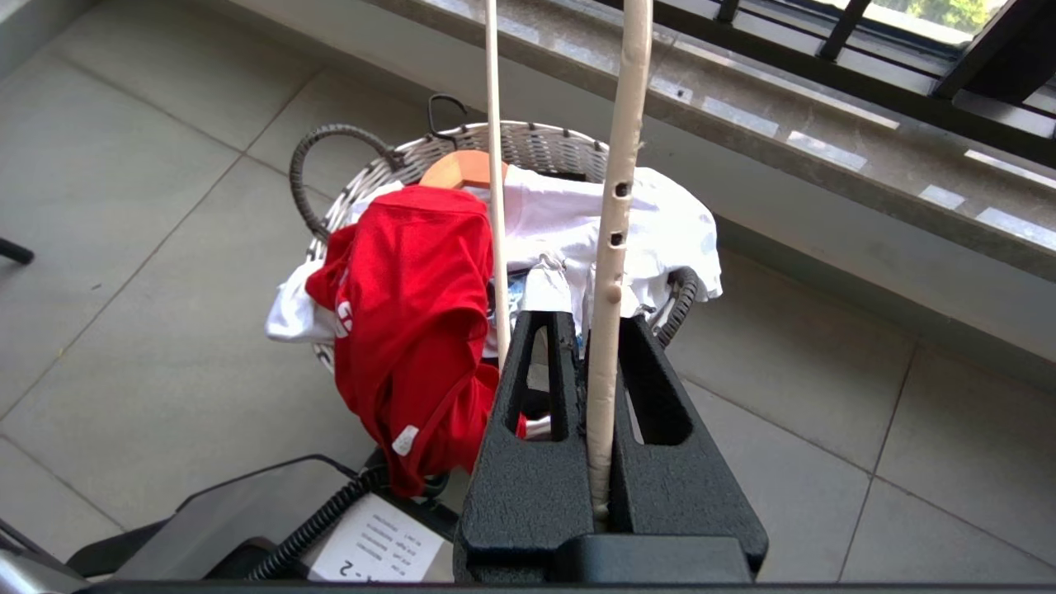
Operator: Guess the length of the red garment at [401, 279].
a: 0.252 meters b: 0.065 meters c: 0.128 meters d: 0.033 meters
Robot: a
